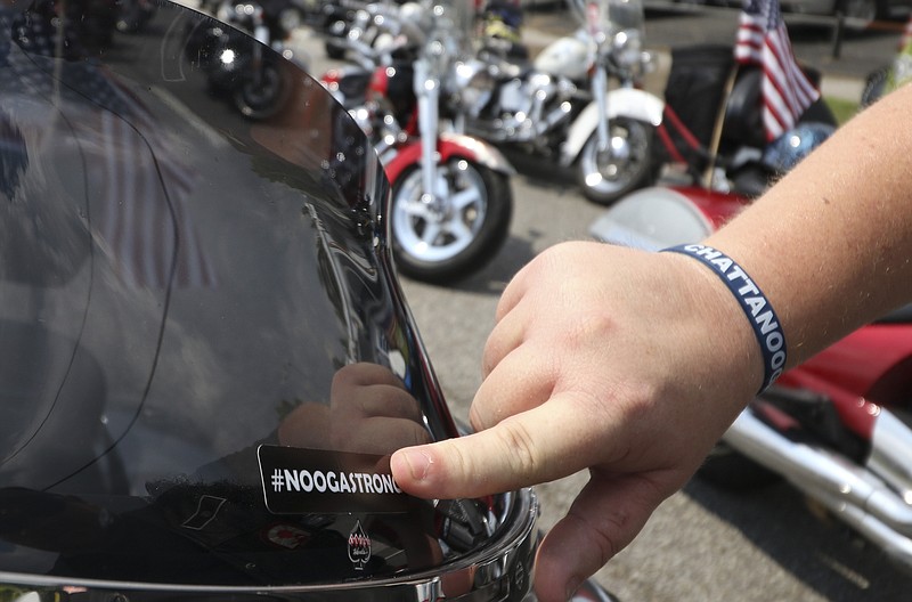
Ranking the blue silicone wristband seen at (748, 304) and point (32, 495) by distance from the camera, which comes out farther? blue silicone wristband seen at (748, 304)
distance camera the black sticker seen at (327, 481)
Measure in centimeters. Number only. 59.4
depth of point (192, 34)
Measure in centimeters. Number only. 62.3
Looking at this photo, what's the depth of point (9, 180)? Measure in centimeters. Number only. 57.3
